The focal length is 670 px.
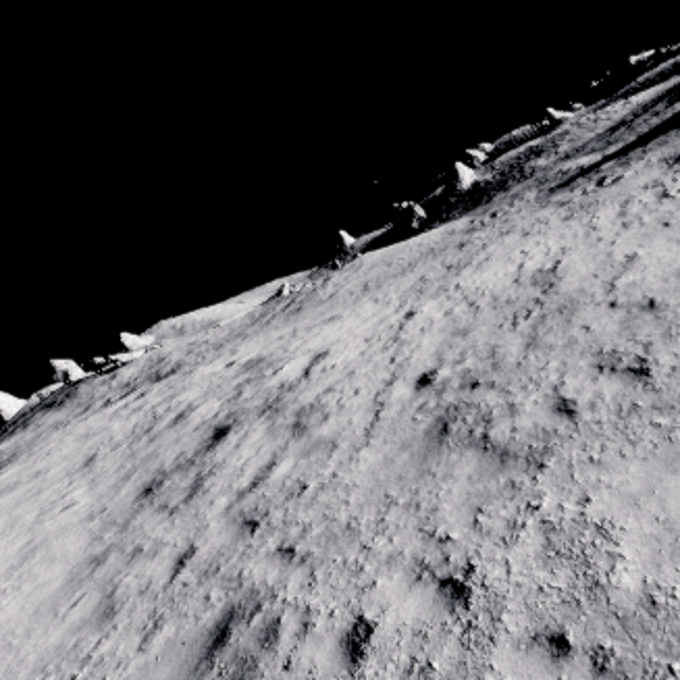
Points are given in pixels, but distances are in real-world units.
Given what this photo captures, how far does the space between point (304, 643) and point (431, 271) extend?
17.8m

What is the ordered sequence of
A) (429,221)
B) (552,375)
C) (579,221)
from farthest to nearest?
(429,221), (579,221), (552,375)

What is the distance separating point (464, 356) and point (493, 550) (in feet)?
19.5

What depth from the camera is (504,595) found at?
237 inches

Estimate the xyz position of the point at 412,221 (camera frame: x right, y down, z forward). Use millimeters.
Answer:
(8113, -12727, 71181)

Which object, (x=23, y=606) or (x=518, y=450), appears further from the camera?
(x=23, y=606)

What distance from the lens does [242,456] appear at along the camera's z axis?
12.8 metres

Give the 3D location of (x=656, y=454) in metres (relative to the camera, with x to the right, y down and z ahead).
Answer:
(3.37, 1.21, 6.80)

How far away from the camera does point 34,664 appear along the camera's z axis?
8.87 meters

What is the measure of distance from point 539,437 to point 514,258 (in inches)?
403

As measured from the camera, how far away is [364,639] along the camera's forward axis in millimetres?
6383

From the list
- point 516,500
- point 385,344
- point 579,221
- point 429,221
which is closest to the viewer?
point 516,500

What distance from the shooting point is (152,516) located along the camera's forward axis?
38.8 ft

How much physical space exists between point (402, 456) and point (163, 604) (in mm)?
3736

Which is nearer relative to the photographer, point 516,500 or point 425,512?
point 516,500

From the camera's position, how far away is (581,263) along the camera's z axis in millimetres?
14193

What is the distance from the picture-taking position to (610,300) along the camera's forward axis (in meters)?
11.4

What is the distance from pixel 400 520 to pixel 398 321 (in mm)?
9996

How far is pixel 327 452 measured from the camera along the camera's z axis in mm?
11113

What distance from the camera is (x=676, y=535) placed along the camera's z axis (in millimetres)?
5627

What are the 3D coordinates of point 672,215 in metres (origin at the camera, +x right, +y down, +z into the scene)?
(7.40, -2.76, 14.19)

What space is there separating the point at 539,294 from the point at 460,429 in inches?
205

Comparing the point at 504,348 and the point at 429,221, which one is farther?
the point at 429,221
